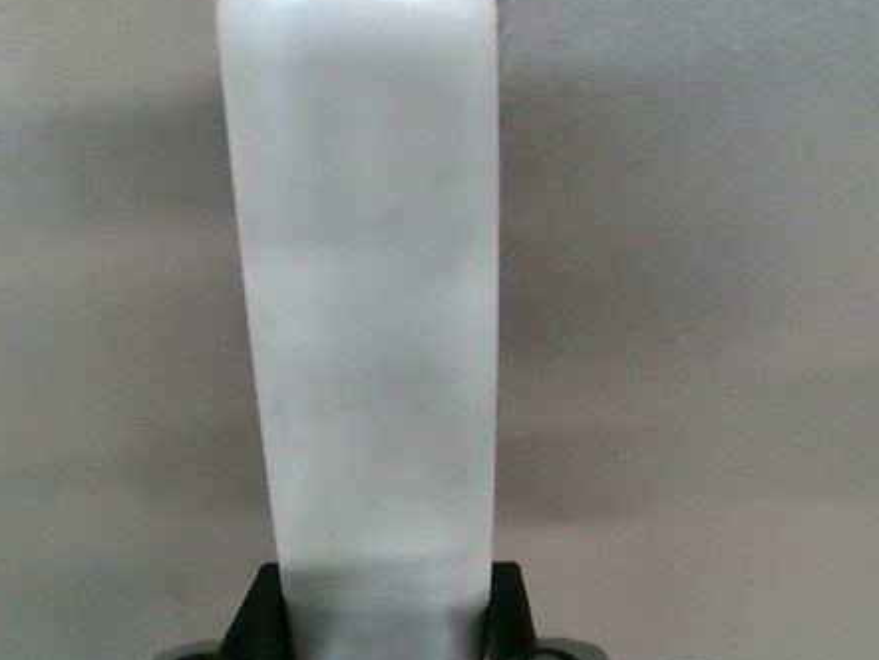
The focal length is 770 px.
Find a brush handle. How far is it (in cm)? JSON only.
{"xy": [358, 36], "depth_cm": 10.1}
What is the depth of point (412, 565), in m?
0.127
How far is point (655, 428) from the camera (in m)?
0.202
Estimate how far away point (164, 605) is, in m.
0.237
